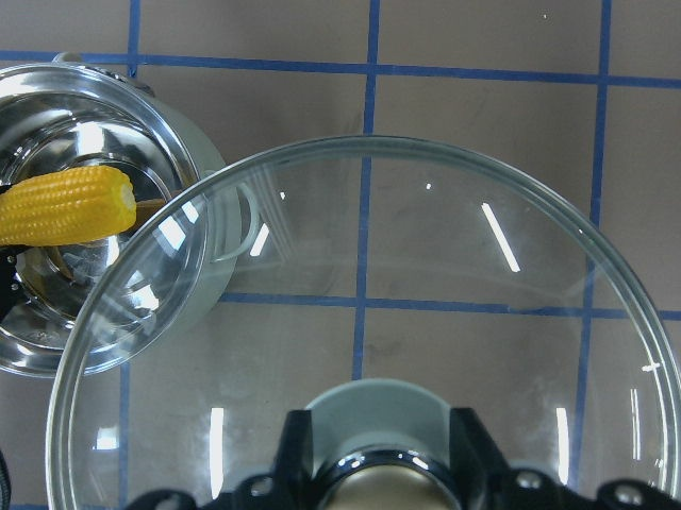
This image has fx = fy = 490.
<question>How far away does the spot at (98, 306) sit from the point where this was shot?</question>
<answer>Looks like 195 mm.</answer>
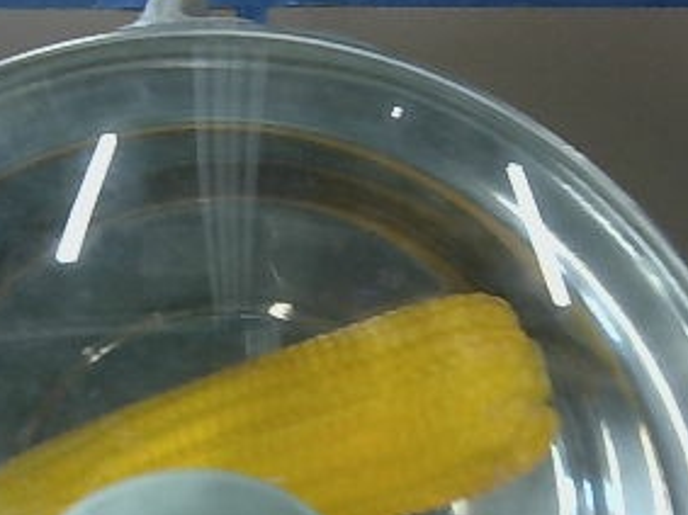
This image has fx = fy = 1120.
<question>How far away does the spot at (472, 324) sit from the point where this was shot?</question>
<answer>Looks like 274 mm.</answer>
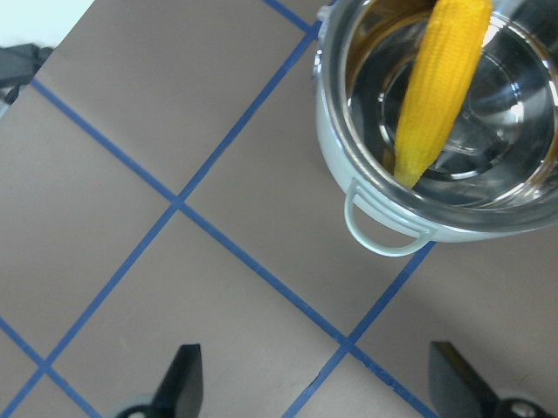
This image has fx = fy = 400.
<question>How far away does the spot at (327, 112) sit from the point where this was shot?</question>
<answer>Looks like 299 mm.</answer>
